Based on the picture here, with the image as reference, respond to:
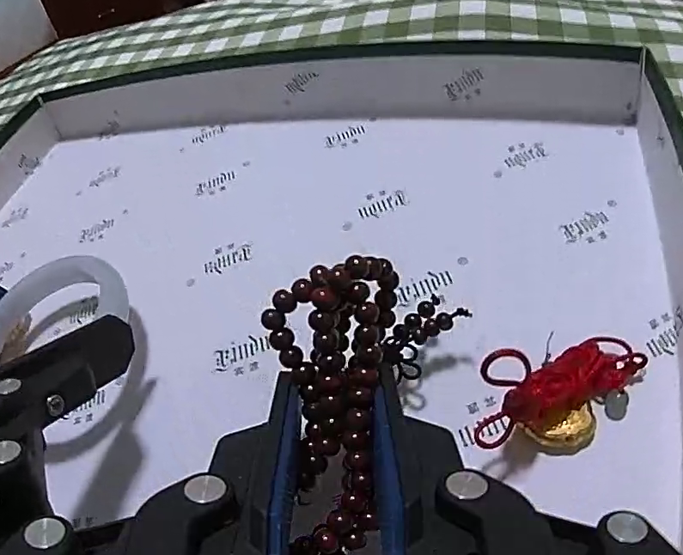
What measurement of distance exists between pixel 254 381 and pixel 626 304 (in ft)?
0.37

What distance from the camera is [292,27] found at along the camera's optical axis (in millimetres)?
310

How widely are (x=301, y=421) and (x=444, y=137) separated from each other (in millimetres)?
140

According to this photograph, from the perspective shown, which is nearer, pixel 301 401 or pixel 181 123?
pixel 301 401

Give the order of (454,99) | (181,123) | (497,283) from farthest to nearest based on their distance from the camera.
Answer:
(181,123), (454,99), (497,283)

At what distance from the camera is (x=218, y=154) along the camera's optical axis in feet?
0.77

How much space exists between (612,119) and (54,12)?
2.15m

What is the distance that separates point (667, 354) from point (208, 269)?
154 millimetres

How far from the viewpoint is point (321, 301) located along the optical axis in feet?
0.38

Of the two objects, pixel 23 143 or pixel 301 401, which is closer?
pixel 301 401

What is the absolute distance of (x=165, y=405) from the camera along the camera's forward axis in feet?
0.50

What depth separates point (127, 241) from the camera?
208 mm

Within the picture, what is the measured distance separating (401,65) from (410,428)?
162mm

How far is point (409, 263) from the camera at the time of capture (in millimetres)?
169

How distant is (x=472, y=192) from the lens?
0.602 ft

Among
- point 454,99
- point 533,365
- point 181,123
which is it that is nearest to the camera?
point 533,365

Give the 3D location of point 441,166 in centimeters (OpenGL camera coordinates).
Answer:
(3.8, 4.2, -19.6)

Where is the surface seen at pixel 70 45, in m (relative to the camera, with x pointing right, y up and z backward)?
(-0.322, 0.275, -0.523)

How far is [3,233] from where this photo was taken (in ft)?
0.79

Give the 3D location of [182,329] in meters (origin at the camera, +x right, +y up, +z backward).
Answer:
(-0.053, -0.018, -0.171)

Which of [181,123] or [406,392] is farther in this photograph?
[181,123]

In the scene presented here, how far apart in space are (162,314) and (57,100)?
7.35 inches

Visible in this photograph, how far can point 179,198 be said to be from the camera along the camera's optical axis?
219 mm
